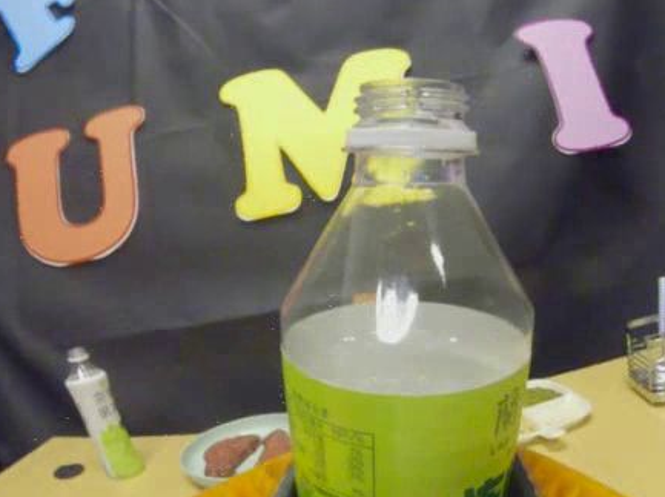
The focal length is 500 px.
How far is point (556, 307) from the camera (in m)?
0.791
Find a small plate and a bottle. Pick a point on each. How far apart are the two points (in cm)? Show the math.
Small plate: at (263, 422), depth ≈ 68.8 cm
Bottle: at (407, 310), depth ≈ 10.1 cm
Gap in the image plane ≈ 34.0 cm
Depth gap = 68.8 - 10.1 = 58.7 cm
Straight-line distance = √(gap in the image plane² + depth gap²) = √(34.0² + 58.7²) = 67.8 cm
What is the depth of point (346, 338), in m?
0.102
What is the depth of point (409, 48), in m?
0.803
